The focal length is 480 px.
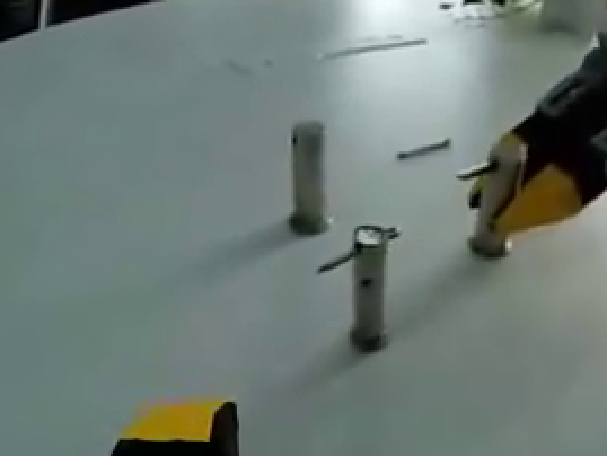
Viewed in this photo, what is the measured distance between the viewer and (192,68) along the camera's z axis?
0.559m

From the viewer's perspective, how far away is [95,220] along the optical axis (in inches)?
12.45

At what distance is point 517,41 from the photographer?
697 millimetres

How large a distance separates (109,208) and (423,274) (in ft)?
0.732

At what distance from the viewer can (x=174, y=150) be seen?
390 millimetres

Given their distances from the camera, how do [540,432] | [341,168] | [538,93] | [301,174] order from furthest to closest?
[538,93] > [341,168] > [301,174] > [540,432]

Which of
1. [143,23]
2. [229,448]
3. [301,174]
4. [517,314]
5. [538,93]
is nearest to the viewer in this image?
[229,448]

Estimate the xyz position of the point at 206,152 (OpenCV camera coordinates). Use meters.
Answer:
(-0.082, -0.058, 0.385)

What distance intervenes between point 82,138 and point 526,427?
42.6 cm

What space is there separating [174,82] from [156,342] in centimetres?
36.9

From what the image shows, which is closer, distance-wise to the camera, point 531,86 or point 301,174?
point 301,174

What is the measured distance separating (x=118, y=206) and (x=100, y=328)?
11.2 centimetres

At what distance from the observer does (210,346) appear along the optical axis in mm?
229

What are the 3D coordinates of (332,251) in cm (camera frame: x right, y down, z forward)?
(1.7, 1.4, 28.1)

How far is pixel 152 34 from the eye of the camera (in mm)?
717

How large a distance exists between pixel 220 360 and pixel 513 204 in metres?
0.166

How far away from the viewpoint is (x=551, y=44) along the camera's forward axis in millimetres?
703

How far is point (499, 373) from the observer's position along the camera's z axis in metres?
0.202

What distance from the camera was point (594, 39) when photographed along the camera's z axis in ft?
2.510

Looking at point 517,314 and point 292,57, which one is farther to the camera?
point 292,57

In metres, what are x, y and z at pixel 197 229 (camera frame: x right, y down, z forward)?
(-0.069, 0.001, 0.305)

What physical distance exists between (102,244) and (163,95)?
0.247 m

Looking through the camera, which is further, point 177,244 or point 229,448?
point 177,244
